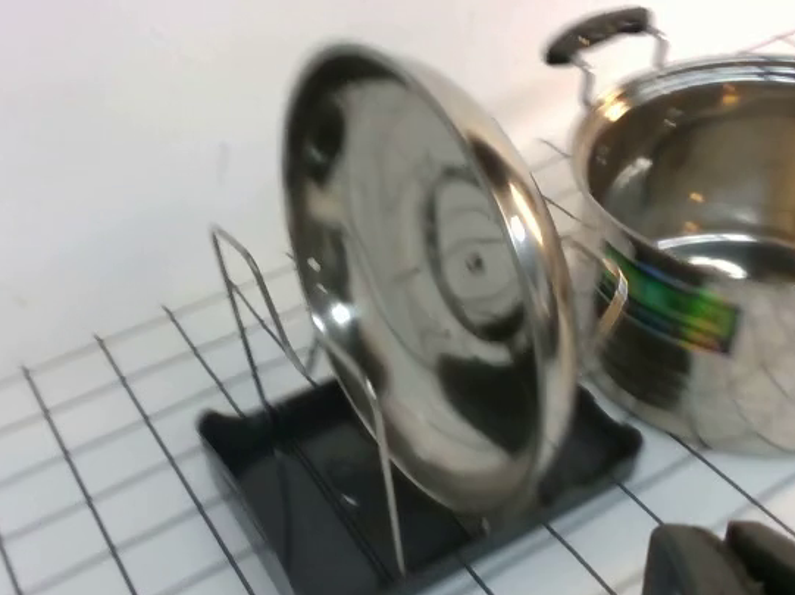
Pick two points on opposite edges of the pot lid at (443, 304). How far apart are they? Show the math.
Physical size ≈ 19.4 cm
Edges: (357, 46), (510, 503)
Size in pixels = √((510 - 357)² + (503 - 46)²) = 482 px
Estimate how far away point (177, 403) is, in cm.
54.2
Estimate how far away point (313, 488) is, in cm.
48.0
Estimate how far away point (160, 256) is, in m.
0.62
